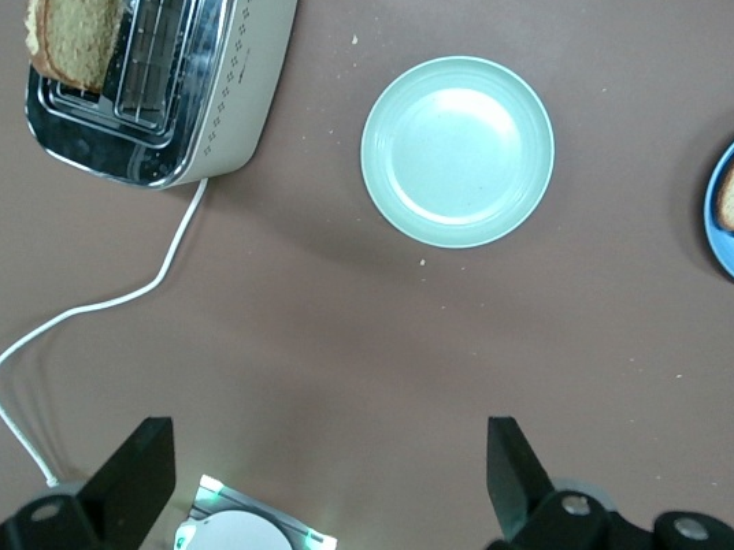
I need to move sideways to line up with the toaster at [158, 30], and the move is 161 mm left.
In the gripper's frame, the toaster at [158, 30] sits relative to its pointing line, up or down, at 199 mm up.
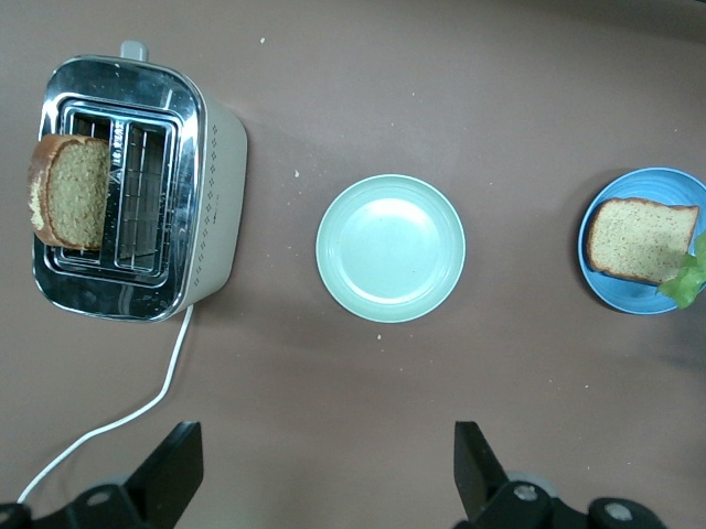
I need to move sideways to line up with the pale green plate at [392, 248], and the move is 58 mm right.
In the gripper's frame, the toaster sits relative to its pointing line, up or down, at 121 mm up.
